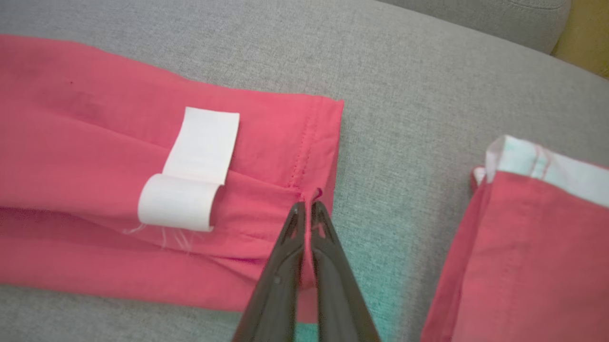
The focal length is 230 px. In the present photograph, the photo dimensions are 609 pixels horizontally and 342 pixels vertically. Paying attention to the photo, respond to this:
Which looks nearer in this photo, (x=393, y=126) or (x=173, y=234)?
(x=173, y=234)

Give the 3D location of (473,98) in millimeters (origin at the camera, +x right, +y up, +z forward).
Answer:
(112, 61, 153)

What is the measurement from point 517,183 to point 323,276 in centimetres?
8.0

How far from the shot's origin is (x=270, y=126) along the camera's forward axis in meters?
0.11

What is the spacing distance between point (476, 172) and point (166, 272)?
0.505 ft

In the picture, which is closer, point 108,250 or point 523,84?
point 108,250

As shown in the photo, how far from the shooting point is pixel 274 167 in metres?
0.11

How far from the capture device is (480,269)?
8.2 cm

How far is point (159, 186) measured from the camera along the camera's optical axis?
90 mm

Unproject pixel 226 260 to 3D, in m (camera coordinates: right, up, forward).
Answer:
(-0.032, -0.029, 0.097)

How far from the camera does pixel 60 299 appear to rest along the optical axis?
0.10 metres

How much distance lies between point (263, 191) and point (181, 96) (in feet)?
0.21

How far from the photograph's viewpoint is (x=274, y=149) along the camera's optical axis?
0.11 m

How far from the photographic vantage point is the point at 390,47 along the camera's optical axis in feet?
0.54

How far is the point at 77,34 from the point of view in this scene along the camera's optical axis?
150 mm

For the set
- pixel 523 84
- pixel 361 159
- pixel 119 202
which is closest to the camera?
pixel 119 202

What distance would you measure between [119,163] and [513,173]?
0.16 m

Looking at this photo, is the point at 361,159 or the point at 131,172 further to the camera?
the point at 361,159

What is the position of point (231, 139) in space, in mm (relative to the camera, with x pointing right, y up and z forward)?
(-33, 23, 106)

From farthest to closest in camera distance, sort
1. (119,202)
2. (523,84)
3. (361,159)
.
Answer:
(523,84) > (361,159) > (119,202)

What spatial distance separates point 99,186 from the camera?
9.3cm

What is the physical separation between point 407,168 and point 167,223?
0.12m

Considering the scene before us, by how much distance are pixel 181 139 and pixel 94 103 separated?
0.05m
